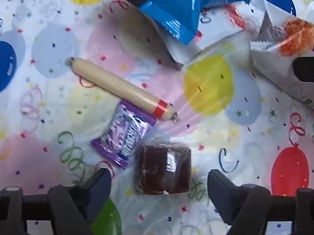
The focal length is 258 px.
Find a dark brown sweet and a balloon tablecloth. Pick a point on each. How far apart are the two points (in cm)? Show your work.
Dark brown sweet: at (164, 169), depth: about 16.0 cm
Balloon tablecloth: at (4, 17), depth: about 18.0 cm
Gap in the image plane: about 18.0 cm
Depth gap = 18.0 - 16.0 = 2.0 cm
Straight-line distance = sqrt(gap in the image plane^2 + depth gap^2) = sqrt(18.0^2 + 2.0^2) = 18.1 cm
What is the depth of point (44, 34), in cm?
18.3
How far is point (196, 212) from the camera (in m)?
0.18
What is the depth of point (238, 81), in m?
0.20
